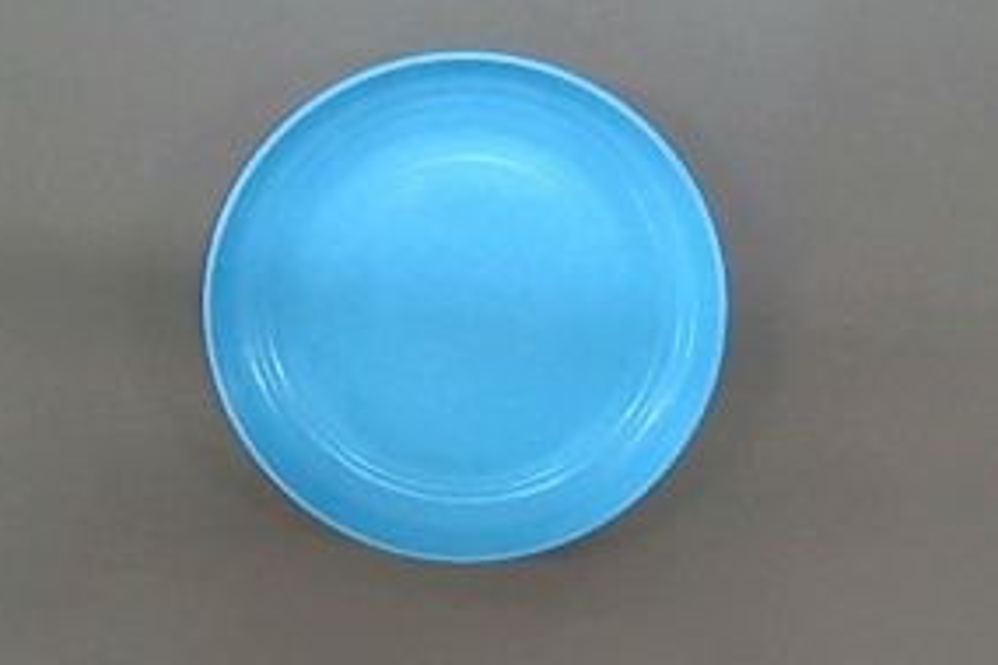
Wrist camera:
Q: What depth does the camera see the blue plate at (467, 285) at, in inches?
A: roughly 20.9 in
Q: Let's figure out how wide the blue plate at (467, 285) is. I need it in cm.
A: roughly 19.7 cm
